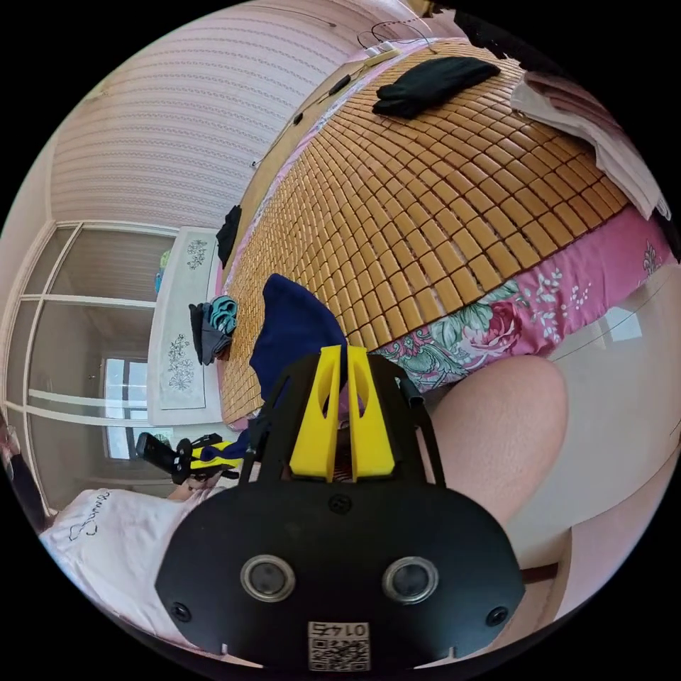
Of the point at (363, 465) and the point at (384, 247), nearest the camera position is the point at (363, 465).
The estimated distance from the point at (167, 390) to the point at (384, 247) is 156 centimeters.
In the depth comparison of the point at (259, 284) and the point at (386, 303), the closer one is the point at (386, 303).
Between the point at (416, 516) and the point at (482, 212), the one that lies farther from the camera is the point at (482, 212).
From the lens, the point at (167, 390) is about 104 centimeters away.
The direct distance between the point at (363, 465) and the point at (386, 303) works out to 22 centimeters.
